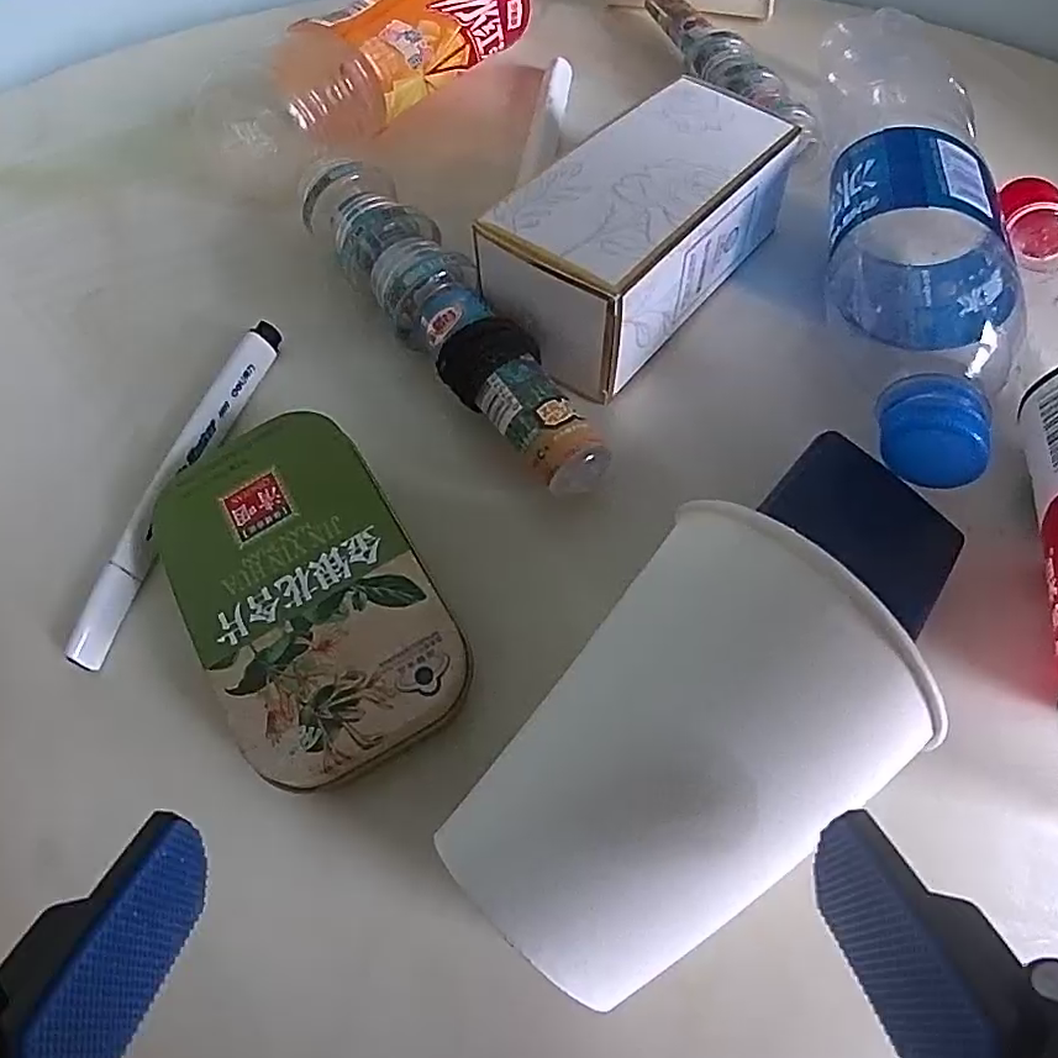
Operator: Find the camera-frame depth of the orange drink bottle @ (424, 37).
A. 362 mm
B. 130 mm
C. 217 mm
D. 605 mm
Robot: C.
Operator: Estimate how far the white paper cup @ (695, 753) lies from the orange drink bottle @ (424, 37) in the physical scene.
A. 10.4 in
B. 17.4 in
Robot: A.
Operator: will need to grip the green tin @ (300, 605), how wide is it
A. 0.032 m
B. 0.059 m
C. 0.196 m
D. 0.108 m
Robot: B.
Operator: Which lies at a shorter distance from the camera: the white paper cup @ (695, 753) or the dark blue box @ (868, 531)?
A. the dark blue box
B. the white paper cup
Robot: B.
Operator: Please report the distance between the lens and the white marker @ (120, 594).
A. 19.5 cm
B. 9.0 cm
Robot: A.
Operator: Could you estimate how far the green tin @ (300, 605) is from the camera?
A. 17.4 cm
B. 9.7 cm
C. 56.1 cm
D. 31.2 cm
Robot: A.
